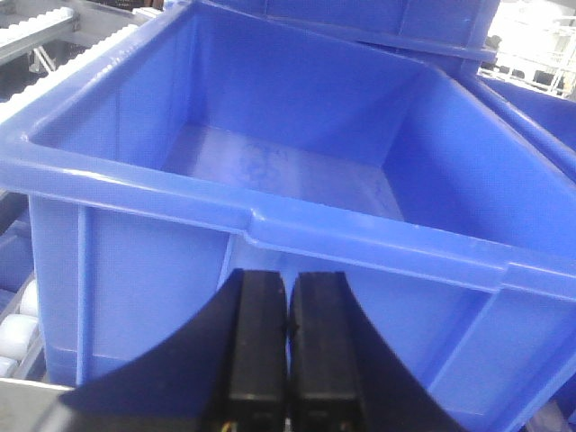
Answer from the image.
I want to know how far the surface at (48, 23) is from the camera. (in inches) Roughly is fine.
39 inches
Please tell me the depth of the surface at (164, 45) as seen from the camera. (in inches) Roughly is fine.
17 inches
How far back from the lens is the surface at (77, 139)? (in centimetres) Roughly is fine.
25 centimetres
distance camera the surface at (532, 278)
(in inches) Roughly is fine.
8 inches
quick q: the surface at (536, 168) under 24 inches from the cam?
yep
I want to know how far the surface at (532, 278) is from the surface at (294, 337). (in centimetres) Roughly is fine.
17 centimetres
